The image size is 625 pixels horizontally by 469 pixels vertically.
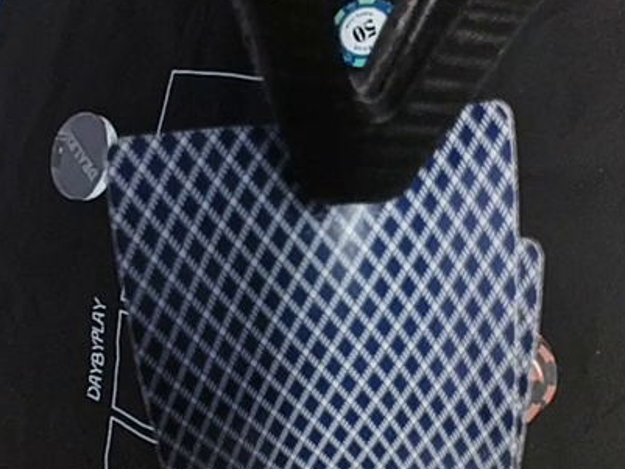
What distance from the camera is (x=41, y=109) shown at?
36.5 centimetres

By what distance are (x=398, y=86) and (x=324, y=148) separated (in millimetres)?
12

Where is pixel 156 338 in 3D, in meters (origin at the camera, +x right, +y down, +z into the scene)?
(-0.021, 0.014, 0.069)

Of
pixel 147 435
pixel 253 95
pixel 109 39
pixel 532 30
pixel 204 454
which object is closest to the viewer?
pixel 204 454

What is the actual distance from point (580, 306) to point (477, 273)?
0.19 m

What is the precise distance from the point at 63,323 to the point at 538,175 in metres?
0.32

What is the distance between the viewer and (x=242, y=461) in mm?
74

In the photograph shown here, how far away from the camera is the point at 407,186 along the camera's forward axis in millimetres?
66

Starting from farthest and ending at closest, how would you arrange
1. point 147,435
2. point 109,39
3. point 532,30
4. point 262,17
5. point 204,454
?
point 109,39
point 147,435
point 532,30
point 204,454
point 262,17

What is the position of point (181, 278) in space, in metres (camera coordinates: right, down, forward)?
(-0.017, 0.006, 0.067)

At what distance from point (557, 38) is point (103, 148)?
28.0 cm

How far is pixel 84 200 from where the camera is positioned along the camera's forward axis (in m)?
0.34

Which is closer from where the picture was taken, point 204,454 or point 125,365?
point 204,454

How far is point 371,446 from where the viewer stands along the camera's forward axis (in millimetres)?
70

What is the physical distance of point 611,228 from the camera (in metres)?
0.22

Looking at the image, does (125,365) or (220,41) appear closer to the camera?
(220,41)

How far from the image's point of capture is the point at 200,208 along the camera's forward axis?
0.216ft

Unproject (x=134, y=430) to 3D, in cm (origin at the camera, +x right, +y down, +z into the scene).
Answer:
(-11.7, 12.9, 32.0)

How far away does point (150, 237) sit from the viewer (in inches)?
2.58

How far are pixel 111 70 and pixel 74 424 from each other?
251 mm

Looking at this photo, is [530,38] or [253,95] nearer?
[530,38]

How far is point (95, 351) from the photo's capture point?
334mm
